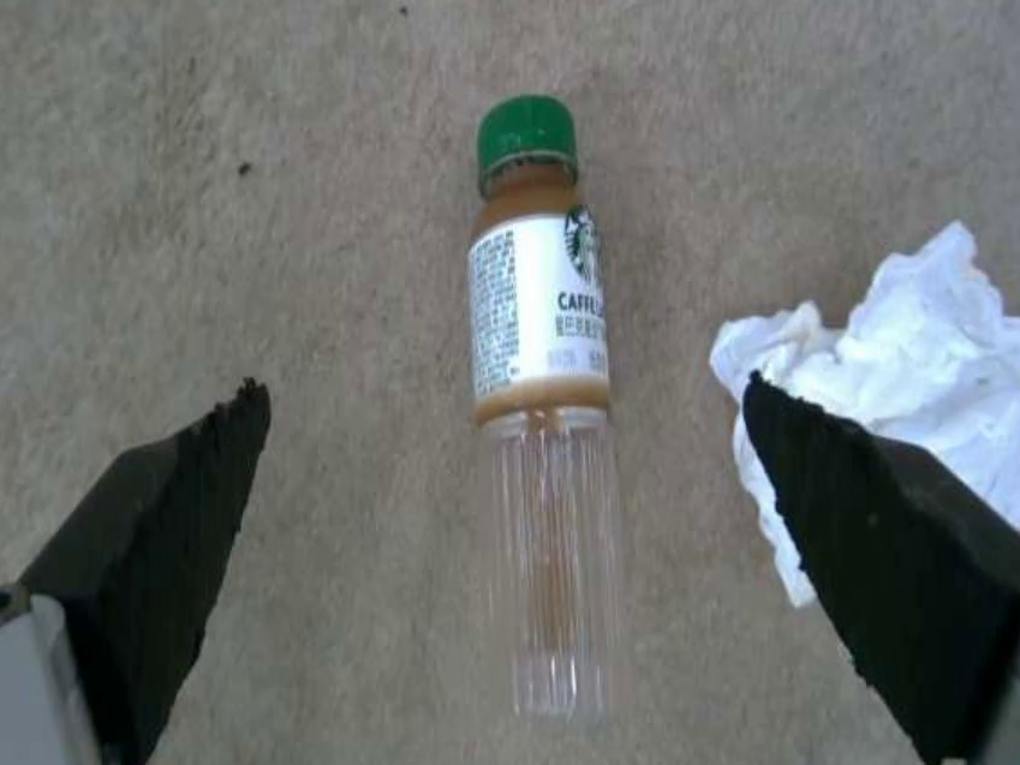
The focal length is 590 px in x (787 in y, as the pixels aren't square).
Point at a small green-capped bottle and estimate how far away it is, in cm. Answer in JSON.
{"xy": [541, 430], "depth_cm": 20.7}
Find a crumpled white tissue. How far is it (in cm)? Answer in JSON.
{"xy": [919, 358], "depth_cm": 20.5}
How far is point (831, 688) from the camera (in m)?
0.218
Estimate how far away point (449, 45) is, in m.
0.263
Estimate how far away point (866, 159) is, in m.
0.235
